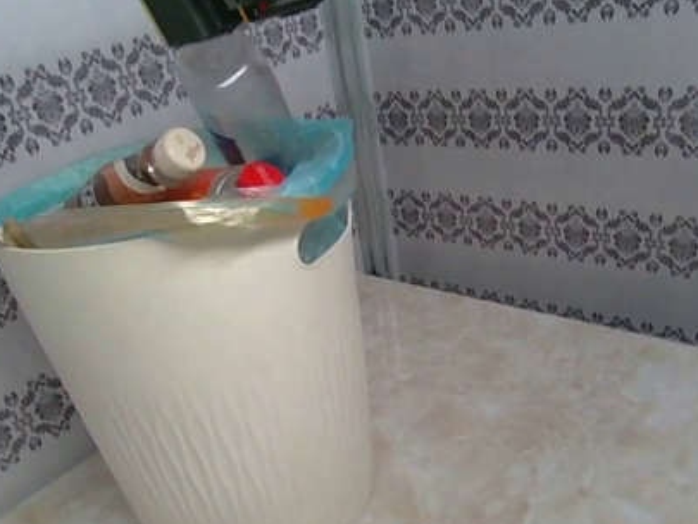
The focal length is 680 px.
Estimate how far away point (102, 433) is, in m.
0.480
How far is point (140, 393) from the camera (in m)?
0.435
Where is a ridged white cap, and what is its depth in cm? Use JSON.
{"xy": [180, 154], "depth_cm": 45.1}
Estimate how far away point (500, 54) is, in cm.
74.8
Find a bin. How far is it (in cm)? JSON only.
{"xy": [209, 357], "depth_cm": 41.7}
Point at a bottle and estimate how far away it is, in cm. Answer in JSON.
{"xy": [228, 81], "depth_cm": 43.8}
